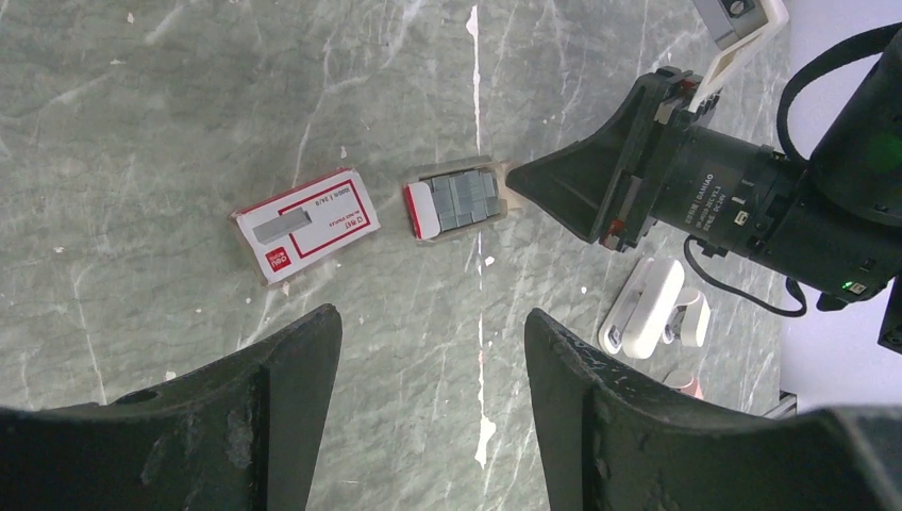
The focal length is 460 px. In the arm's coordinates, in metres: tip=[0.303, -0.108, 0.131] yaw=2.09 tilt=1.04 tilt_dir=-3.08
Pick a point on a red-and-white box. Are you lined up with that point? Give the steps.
Red-and-white box: pixel (317, 217)
Spot straight below the gripper: (300, 287)
Gap right in the image ≈ 0.002 m
Gap up in the image ≈ 0.037 m
Image right, in the arm's axes = (cos(yaw), sin(yaw)) = (cos(2.09), sin(2.09)) = (-0.496, 0.868)
Image up, in the arm's axes = (-sin(yaw), cos(yaw)) = (-0.868, -0.496)
Move = gap right × image right + gap up × image up = 0.002 × (-0.496, 0.868) + 0.037 × (-0.868, -0.496) = (-0.033, -0.017) m
Goal = tip + move = (0.303, -0.108) + (-0.033, -0.017) = (0.270, -0.125) m
Length of the move = √((-0.033)² + (-0.017)²) = 0.037 m
Lined up (within 0.02 m)? 0.037 ≥ 0.02, so no
